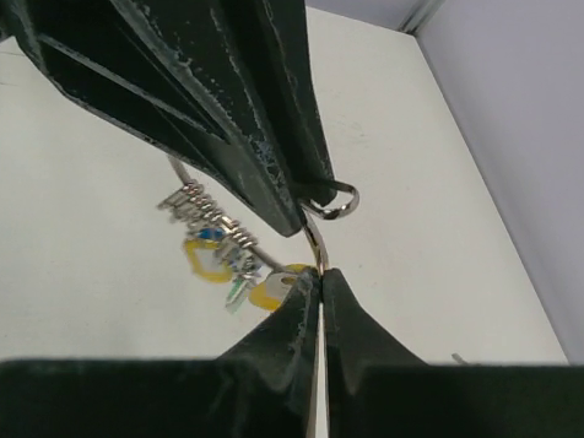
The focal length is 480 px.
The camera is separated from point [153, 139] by 136 mm.
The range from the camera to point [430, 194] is 679 mm.
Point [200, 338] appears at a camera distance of 432 mm.
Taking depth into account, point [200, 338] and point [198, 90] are 363 mm apart.
